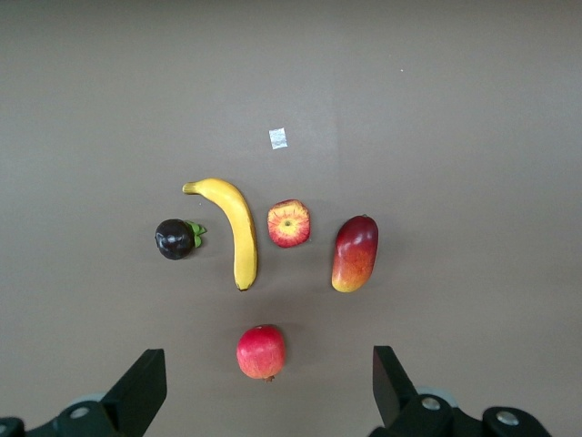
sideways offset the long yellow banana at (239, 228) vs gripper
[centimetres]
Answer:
left 7.2 cm
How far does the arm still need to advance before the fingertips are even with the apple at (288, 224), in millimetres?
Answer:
about 346 mm
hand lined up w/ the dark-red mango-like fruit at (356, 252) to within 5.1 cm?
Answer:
no
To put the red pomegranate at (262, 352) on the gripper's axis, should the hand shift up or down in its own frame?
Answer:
down
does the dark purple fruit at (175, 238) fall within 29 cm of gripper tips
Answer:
no
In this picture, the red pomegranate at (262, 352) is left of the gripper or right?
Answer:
left
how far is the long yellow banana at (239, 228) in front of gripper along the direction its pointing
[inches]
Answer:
about 14.6 in
